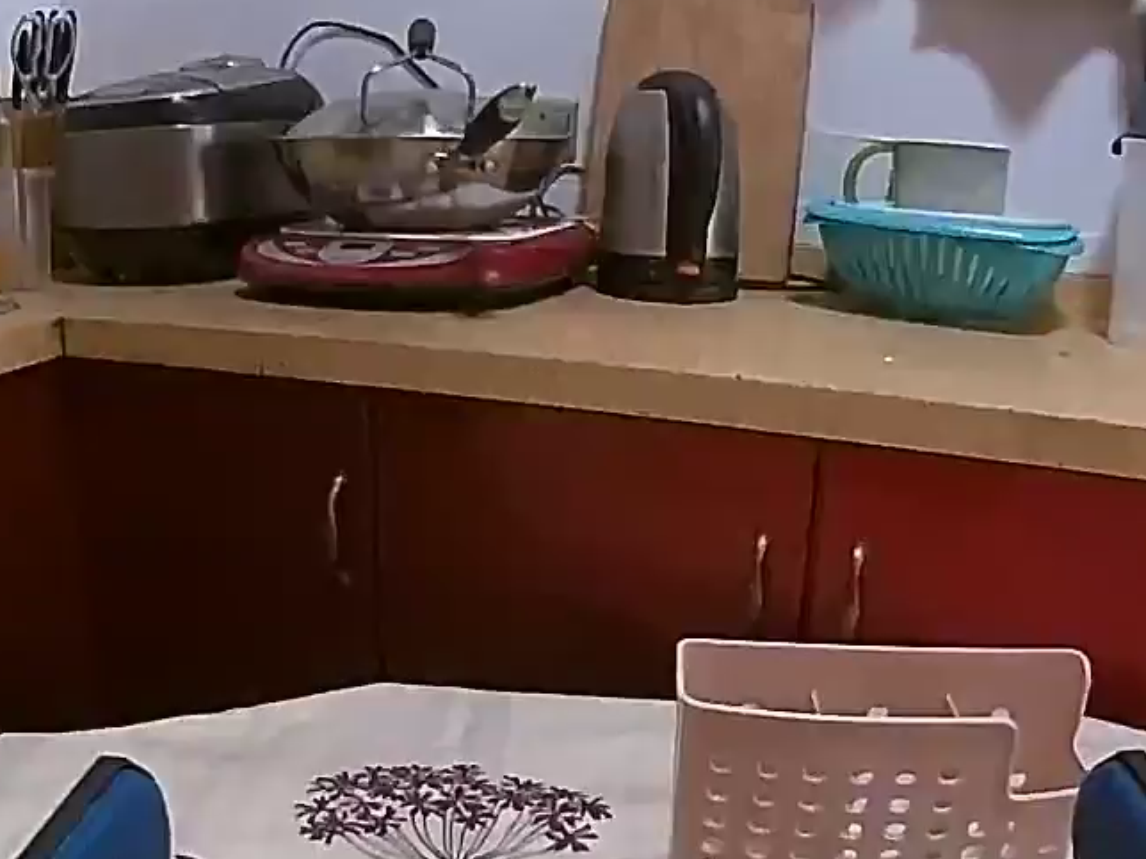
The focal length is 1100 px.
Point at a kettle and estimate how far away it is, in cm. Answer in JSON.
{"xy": [669, 152], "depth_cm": 102.5}
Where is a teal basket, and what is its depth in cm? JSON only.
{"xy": [915, 264], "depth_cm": 101.7}
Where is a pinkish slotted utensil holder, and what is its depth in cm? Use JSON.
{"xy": [867, 802], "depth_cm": 42.0}
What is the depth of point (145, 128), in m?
1.05
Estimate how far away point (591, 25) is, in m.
1.29
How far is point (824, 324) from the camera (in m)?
0.99
